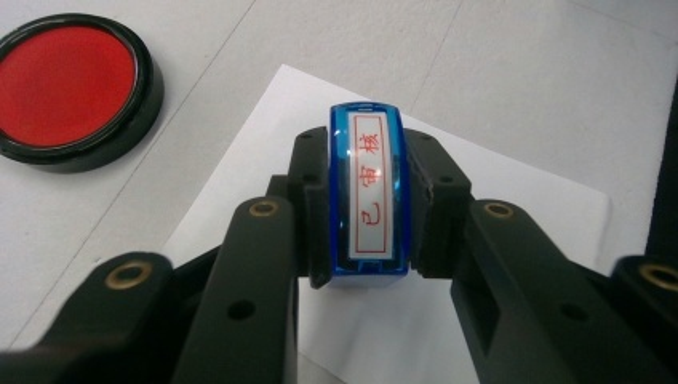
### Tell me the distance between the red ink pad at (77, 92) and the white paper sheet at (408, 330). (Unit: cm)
15.5 centimeters

